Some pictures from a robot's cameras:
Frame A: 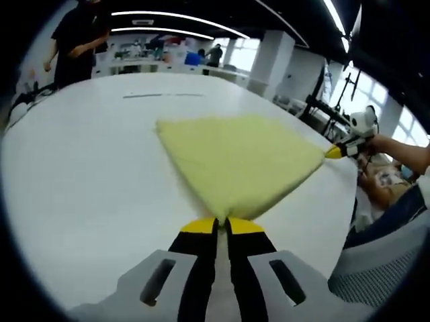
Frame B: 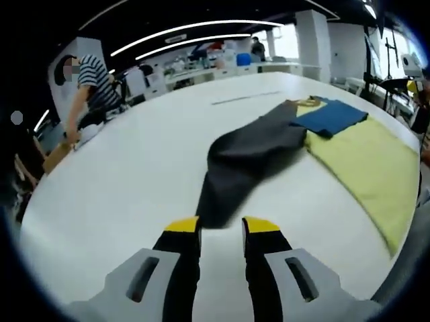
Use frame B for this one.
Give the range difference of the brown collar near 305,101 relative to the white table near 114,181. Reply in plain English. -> by 0.13 m
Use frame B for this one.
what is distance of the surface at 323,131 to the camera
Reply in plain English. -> Its depth is about 0.21 m.
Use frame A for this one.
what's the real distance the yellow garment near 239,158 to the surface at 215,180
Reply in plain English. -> Close to 0.06 m.
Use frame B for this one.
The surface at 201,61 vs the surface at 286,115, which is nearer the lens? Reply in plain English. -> Going with the surface at 286,115.
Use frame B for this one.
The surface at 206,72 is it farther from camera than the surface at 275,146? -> Yes
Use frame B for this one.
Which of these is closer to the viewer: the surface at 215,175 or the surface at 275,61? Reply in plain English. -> Should be the surface at 215,175.
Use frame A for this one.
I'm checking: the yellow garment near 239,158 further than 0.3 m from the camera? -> No
